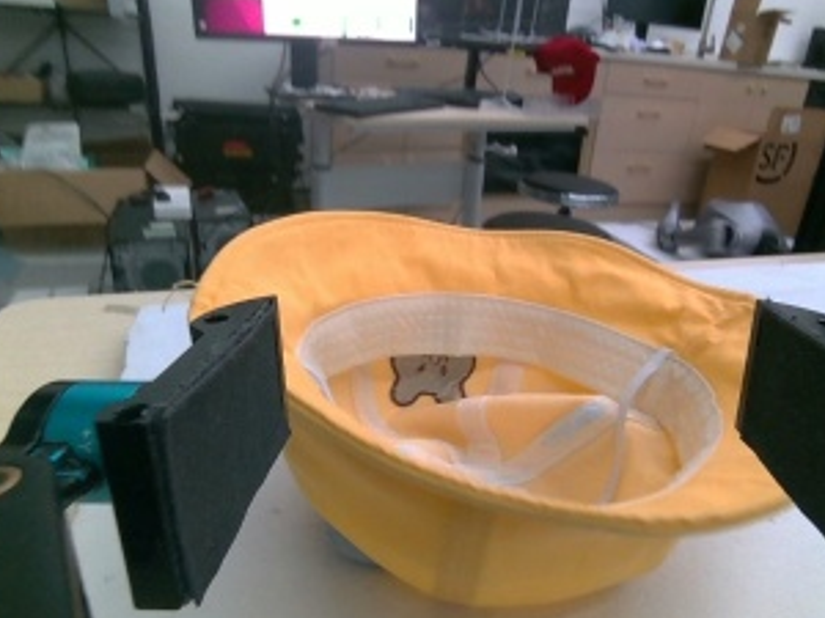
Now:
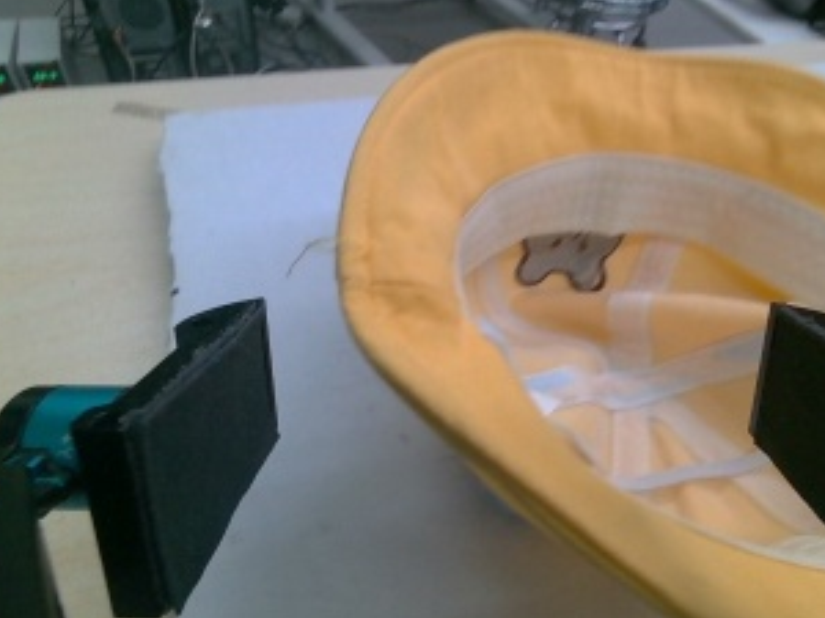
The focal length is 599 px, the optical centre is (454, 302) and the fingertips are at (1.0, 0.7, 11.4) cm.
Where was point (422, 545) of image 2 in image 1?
[286, 600]
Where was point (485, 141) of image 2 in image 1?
[341, 273]
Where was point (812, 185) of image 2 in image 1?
[602, 308]
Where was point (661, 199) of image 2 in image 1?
[495, 327]
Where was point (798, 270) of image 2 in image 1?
[600, 370]
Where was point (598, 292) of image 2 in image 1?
[451, 402]
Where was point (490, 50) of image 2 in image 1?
[350, 220]
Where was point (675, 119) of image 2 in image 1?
[498, 270]
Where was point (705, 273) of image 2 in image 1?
[541, 385]
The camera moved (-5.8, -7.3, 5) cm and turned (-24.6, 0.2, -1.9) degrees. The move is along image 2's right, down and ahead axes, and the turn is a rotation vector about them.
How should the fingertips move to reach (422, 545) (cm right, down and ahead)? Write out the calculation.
In image 1: (286, 600)
Lens distortion: small
With the camera's turn undone = (286, 600) rotated by (24.6, -0.2, 1.9) degrees = (296, 317)
Parallax in y = 317 - 545 = -228 px
Pixels from centre = 317 - 302 = 15 px
Depth = (focal length * move down - pixels from centre * move ahead) / parallax = (599 * (-7.3) - 15 * 5) / (-228) = (-4372.7 - 75) / (-228) = -4447.7 / (-228) = 19.5 cm
Right of the camera = (x - centre x) * depth / focal length = (422 - 454) * 19.5 / 599 = -1.0 cm
Down from the camera = (y - centre y) * depth / focal length = (545 - 302) * 19.5 / 599 = 7.9 cm
From the fingertips = (right, down, depth) - fingertips = (-1.0, 7.9, 19.5) - (1.0, 0.7, 11.4) = (-2.0, 7.2, 8.1) cm
If I closed now, would that point be between the fingertips? no
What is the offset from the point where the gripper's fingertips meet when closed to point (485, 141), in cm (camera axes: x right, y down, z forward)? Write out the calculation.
In image 1: (341, 273)
Lens distortion: small
With the camera's turn undone = (341, 273) rotated by (24.6, -0.2, 1.9) degrees = (330, -13)
Parallax in x = 330 - 485 = -155 px
Pixels from centre = 330 - 454 = -124 px
Depth = (focal length * move right - pixels from centre * move ahead) / parallax = (599 * (-5.8) - (-124) * 5) / (-155) = (-3474.2 - (-620)) / (-155) = -2854.2 / (-155) = 18.4 cm
Right of the camera = (x - centre x) * depth / focal length = (485 - 454) * 18.4 / 599 = 1.0 cm
Down from the camera = (y - centre y) * depth / focal length = (141 - 302) * 18.4 / 599 = -4.9 cm
From the fingertips = (right, down, depth) - fingertips = (1.0, -4.9, 18.4) - (1.0, 0.7, 11.4) = (0.0, -5.6, 7.0) cm
If I closed now, would that point be between the fingertips? no
